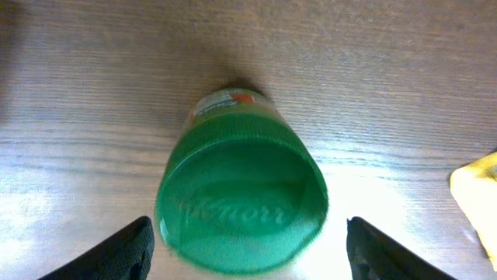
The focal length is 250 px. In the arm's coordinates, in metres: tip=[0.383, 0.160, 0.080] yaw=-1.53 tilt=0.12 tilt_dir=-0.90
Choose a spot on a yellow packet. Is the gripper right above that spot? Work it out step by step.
Yellow packet: pixel (474, 179)
Spot straight below the gripper: (245, 226)
Error right in the picture ≈ 0.192 m
Error up in the picture ≈ -0.033 m, after correcting for the viewing angle (in raw pixels, the point is above the landing spot)
Picture right, in the arm's axes = (cos(yaw), sin(yaw)) = (cos(-1.53), sin(-1.53)) = (0.041, -0.999)
Picture up, in the arm's axes = (-sin(yaw), cos(yaw)) = (0.999, 0.041)
Move = error right * picture right + error up * picture up = 0.192 * (0.041, -0.999) + (-0.033) * (0.999, 0.041) = (-0.025, -0.193) m
Target = tip + move = (0.383, 0.160) + (-0.025, -0.193) = (0.358, -0.033) m
Distance to move = sqrt((-0.025)^2 + (-0.193)^2) = 0.195 m
Lined up (within 0.02 m)? 0.195 >= 0.02, so no
